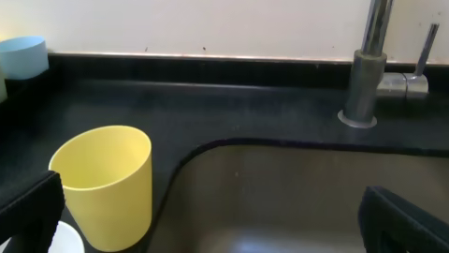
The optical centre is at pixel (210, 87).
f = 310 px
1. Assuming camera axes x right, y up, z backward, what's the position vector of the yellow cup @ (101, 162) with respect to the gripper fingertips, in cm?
-10.0, -3.8, -17.9
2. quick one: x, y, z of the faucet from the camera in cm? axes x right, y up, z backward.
20.1, 0.4, -38.2
